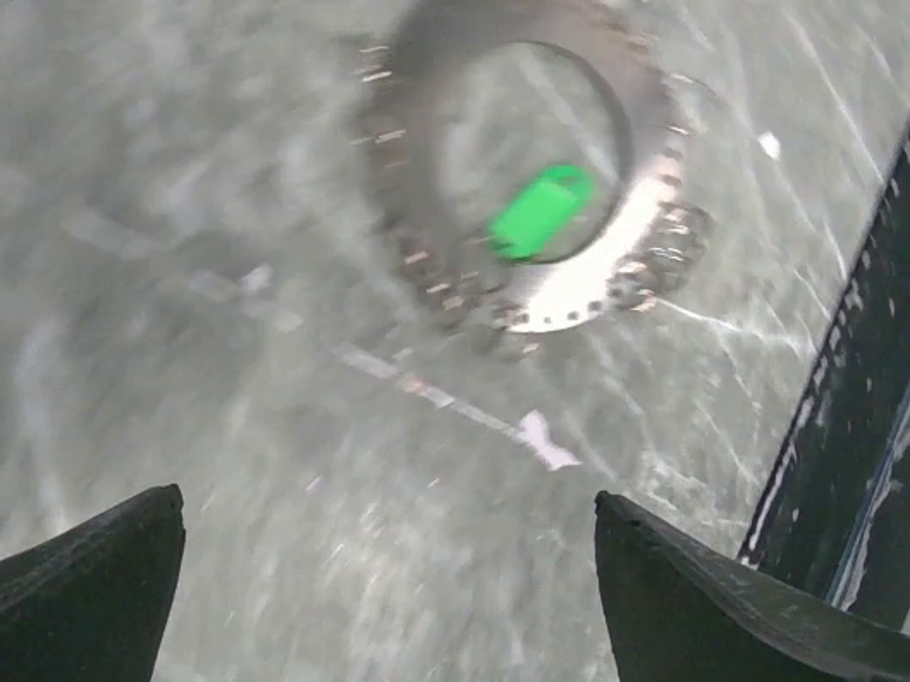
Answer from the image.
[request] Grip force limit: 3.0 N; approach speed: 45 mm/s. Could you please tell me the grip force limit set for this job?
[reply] 3.0 N
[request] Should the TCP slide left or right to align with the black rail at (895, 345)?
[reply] right
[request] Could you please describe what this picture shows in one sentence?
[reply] A blurry view past two dark gripper fingers shows a metal ring with a notched edge and a bright green object within it, on a scuffed grey-green surface beside a black edge.
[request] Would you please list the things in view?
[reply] Metal ring, green object, gripper fingers, scuffed surface, tape-like marks, black rail
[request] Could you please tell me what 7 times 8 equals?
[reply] 56
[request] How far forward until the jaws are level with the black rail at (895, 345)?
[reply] 18.8 centimeters
